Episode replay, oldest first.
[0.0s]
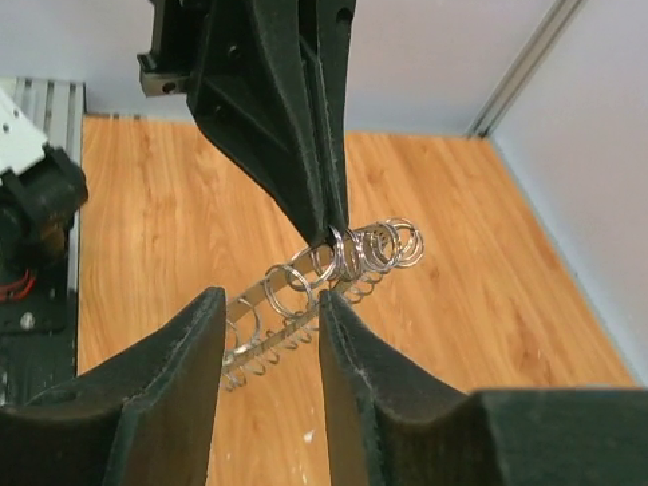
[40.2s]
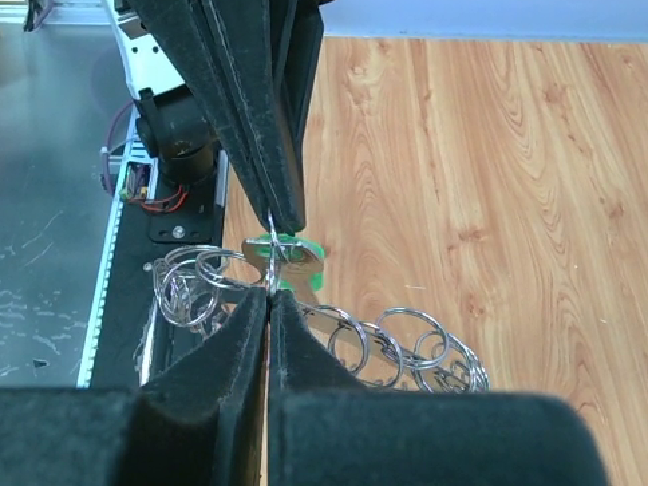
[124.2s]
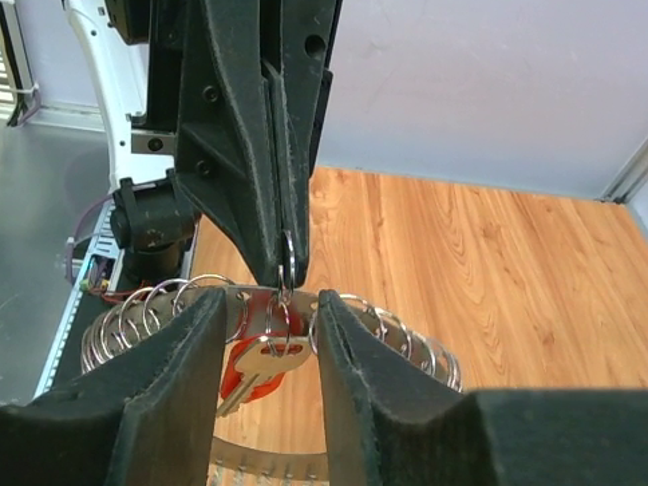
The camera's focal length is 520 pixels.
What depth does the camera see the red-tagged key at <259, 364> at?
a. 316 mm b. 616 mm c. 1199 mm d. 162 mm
d.
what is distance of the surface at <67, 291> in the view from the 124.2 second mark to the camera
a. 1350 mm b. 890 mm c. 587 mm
c.
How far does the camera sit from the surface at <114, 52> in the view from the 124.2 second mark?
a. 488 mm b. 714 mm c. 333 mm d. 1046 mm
a.
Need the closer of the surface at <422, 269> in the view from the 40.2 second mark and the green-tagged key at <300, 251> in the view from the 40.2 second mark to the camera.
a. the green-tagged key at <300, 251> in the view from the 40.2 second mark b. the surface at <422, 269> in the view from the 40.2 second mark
a.
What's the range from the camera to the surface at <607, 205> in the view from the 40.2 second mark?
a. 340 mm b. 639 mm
b.
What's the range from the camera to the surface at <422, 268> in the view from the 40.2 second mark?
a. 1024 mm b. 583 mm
b.
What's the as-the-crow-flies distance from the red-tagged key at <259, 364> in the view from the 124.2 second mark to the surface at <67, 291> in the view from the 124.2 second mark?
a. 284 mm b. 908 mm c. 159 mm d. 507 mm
d.
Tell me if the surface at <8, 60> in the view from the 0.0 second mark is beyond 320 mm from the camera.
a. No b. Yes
b.
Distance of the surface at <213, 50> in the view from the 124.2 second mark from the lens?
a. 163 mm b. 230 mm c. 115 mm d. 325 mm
a.
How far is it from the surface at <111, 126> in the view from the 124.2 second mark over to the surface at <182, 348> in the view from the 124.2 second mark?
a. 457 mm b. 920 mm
a.
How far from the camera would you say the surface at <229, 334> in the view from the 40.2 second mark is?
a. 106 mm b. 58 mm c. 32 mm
a.
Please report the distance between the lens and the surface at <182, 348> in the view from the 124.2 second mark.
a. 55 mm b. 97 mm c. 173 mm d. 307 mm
b.
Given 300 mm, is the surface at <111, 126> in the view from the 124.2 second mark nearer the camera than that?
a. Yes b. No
b.
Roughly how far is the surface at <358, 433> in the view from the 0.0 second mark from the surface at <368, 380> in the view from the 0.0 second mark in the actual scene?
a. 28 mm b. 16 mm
b.
